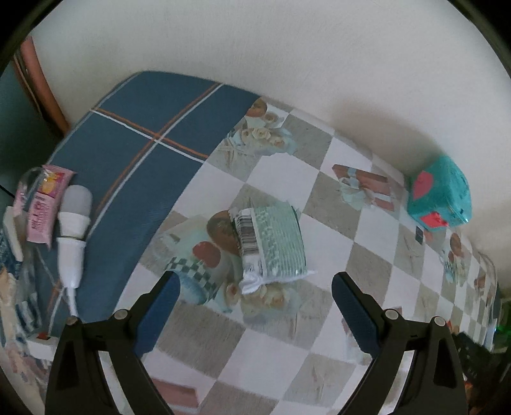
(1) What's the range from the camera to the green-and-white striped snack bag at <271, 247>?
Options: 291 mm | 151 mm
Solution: 151 mm
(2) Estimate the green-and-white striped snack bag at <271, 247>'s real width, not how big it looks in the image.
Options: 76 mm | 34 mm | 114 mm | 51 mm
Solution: 51 mm
